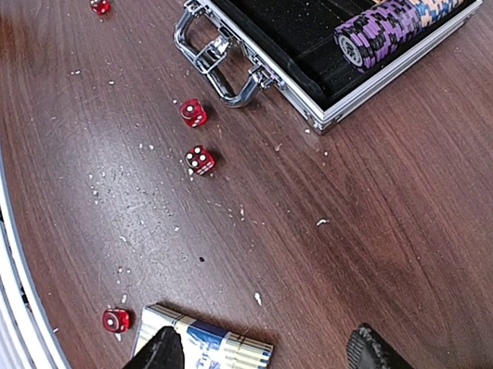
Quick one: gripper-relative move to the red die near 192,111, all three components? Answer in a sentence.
You'd move 5.2 centimetres left, 3.8 centimetres up and 16.5 centimetres forward.
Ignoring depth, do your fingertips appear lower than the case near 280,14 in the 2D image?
Yes.
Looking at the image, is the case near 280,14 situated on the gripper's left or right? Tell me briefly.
Confirmed: right.
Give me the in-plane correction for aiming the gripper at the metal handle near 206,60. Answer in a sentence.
Shift it 4.5 centimetres left and 7.4 centimetres up.
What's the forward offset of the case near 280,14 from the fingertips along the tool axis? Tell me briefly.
22.3 centimetres.
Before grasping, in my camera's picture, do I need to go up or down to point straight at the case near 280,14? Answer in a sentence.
Head up to aim at the case near 280,14.
